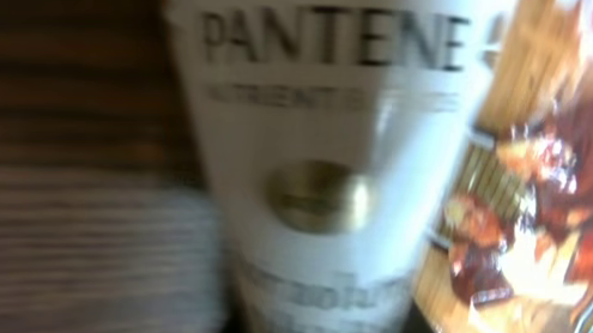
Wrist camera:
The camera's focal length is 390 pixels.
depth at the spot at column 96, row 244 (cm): 10
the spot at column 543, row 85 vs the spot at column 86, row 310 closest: spot at column 543, row 85
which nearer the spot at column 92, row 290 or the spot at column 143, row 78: spot at column 143, row 78
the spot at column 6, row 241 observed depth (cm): 10
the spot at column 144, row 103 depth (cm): 9
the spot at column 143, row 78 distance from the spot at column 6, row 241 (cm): 6
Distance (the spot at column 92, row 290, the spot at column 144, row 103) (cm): 6
